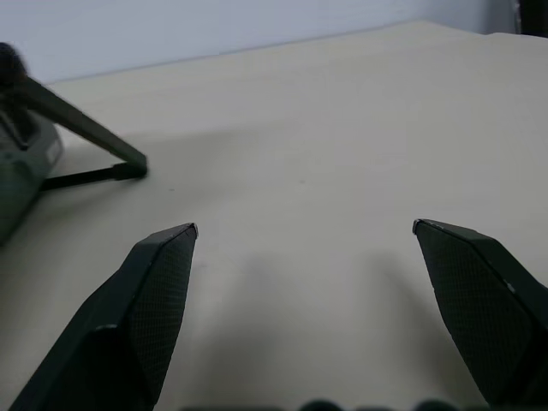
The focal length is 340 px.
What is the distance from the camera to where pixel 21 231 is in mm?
186

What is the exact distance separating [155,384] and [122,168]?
164 mm

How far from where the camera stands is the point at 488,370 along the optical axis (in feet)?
0.23

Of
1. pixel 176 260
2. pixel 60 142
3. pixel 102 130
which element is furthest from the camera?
pixel 60 142

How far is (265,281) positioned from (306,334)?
0.086 feet

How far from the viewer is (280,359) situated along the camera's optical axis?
0.10 metres

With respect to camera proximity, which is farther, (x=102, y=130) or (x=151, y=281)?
(x=102, y=130)

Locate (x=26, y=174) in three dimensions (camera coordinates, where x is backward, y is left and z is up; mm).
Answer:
(-199, 145, 18)

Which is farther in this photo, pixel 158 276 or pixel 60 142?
pixel 60 142

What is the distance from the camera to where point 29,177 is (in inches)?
7.93

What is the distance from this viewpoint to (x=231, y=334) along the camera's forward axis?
10.5 cm

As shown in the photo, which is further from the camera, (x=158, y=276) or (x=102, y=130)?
(x=102, y=130)

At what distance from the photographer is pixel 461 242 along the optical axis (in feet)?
0.26

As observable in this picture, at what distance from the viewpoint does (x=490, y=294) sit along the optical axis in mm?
68

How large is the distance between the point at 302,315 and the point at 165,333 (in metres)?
0.05

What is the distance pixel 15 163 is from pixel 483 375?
0.762 ft

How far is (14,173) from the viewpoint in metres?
0.19

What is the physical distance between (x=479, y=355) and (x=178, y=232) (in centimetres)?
7.6

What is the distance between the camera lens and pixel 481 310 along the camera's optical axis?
7.0 centimetres

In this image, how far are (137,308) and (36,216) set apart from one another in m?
0.18

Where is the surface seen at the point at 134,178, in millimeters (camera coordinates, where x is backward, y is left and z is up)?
(-213, 85, 17)

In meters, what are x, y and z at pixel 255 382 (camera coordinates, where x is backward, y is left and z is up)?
(-0.093, 0.004, -0.049)

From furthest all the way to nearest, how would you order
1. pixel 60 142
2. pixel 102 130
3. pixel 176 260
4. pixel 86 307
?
pixel 60 142
pixel 102 130
pixel 176 260
pixel 86 307
